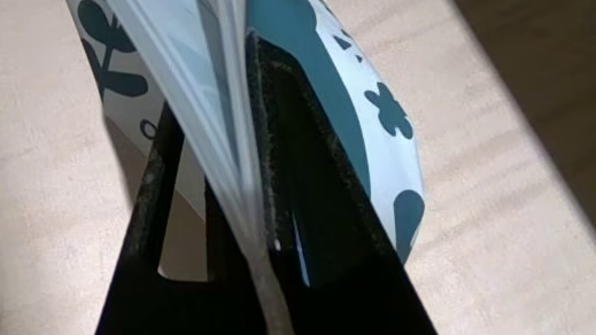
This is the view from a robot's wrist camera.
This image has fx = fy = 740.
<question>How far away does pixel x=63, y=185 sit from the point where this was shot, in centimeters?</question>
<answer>around 26.3 cm</answer>
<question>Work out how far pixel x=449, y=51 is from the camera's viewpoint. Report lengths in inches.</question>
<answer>around 11.5 in</answer>
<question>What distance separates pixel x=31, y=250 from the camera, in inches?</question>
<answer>around 10.1 in</answer>
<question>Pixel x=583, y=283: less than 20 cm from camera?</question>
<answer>no</answer>
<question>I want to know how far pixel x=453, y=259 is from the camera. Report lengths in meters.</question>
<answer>around 0.270 m</answer>
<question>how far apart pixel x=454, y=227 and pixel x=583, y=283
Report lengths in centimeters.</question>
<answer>around 4.5 cm</answer>
